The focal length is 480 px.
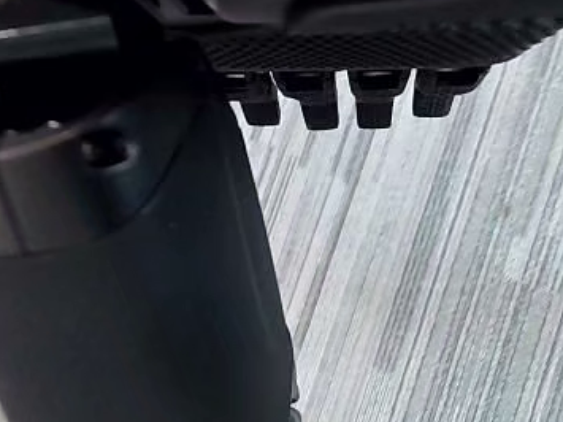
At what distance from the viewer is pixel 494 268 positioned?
543 millimetres

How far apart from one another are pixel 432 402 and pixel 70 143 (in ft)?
1.921

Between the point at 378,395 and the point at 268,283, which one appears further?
the point at 378,395

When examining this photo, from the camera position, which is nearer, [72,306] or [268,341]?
[72,306]

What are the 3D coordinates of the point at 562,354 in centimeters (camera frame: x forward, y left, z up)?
(50.2, -30.5, -15.6)

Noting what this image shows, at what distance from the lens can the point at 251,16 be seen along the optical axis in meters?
0.060

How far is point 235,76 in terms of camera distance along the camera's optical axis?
0.099m

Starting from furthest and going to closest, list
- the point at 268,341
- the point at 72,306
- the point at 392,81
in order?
the point at 392,81 > the point at 268,341 > the point at 72,306

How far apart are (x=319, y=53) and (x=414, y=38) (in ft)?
0.051

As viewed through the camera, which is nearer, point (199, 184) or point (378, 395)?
point (199, 184)

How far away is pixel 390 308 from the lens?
58.7cm

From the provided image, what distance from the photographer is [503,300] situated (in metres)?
0.534

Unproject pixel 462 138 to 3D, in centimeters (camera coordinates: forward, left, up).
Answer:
(57.9, -22.7, 9.0)

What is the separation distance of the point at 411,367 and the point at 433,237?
6.19 inches

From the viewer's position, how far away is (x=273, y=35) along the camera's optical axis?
70 mm

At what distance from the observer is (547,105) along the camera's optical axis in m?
0.541

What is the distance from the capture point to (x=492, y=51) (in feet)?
0.240

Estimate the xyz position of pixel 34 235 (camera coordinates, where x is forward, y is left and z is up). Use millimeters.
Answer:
(52, 25, -2)

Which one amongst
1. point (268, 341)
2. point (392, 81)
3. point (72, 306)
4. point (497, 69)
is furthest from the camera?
point (497, 69)

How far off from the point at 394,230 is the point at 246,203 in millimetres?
548

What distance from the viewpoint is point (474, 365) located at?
538mm

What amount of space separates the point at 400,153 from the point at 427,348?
24.4 cm

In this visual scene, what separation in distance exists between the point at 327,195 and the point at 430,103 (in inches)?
20.53
